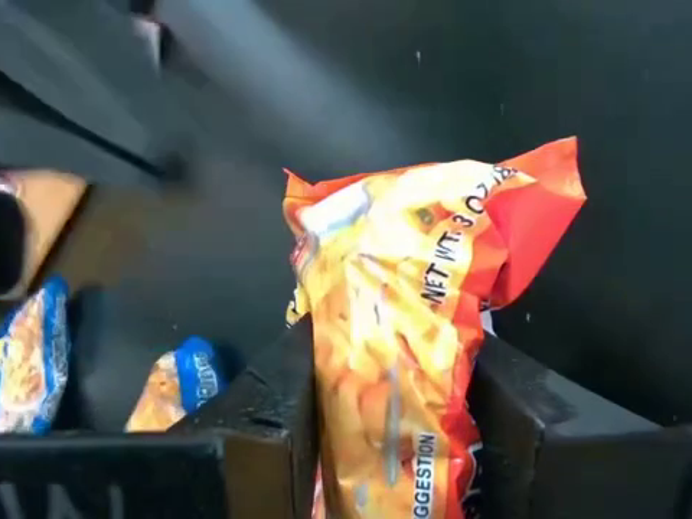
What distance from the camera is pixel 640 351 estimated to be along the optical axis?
4.92 inches

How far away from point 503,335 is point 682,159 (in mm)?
72

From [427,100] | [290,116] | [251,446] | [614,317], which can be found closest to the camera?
[251,446]

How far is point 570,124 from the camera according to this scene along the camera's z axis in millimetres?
155

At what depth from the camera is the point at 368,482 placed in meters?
0.077

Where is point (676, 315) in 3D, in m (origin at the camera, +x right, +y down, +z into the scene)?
(0.087, 0.015, 0.122)

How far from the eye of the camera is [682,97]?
0.441ft

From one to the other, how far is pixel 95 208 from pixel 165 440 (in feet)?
1.536

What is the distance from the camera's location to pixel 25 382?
35.2 cm

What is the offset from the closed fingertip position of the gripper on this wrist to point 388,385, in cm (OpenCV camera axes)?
(-0.4, 0.3, -3.2)

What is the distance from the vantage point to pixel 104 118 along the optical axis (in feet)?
0.275

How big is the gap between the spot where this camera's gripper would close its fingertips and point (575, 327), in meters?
0.063

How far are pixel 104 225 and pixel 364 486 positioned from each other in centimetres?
40.4

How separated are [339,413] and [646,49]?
147mm

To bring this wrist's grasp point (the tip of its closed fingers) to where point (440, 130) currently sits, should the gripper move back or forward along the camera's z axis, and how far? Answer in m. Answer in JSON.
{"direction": "forward", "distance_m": 0.081}

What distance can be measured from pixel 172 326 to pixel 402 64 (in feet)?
0.653

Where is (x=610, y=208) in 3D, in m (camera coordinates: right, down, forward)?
(0.080, -0.015, 0.140)

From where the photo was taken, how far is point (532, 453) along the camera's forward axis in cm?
6.0

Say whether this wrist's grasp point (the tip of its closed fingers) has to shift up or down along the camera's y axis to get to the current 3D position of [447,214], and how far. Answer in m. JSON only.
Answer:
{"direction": "up", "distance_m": 0.026}

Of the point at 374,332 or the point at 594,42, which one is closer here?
the point at 374,332

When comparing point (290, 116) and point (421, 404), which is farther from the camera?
point (290, 116)

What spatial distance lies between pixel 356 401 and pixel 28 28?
0.090 m

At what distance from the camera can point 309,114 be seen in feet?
0.830

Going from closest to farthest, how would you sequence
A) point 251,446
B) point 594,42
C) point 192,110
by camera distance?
point 251,446 < point 594,42 < point 192,110

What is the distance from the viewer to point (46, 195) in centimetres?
41.9

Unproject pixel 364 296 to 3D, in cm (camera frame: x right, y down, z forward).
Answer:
(0.3, 0.6, 8.3)

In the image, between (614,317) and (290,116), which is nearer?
(614,317)
